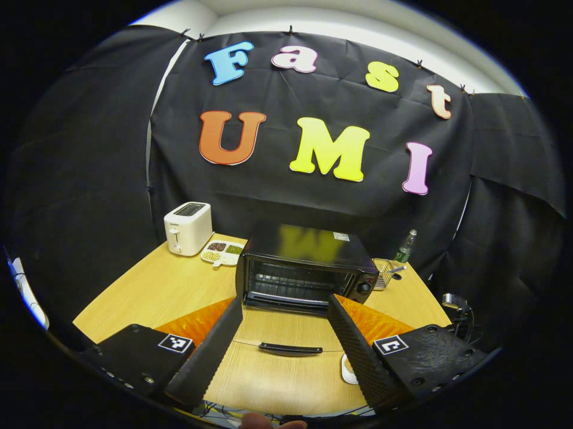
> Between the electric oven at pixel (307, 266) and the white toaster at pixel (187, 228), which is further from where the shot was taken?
The white toaster
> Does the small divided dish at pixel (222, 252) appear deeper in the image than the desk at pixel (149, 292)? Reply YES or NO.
YES
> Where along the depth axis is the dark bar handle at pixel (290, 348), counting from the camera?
Around 12.0 inches
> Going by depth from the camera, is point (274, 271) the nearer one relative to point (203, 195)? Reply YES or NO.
YES
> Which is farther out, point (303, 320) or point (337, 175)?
Point (337, 175)
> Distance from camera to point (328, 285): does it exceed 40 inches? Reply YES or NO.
NO
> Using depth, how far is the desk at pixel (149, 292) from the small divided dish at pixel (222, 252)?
Around 12.0 inches
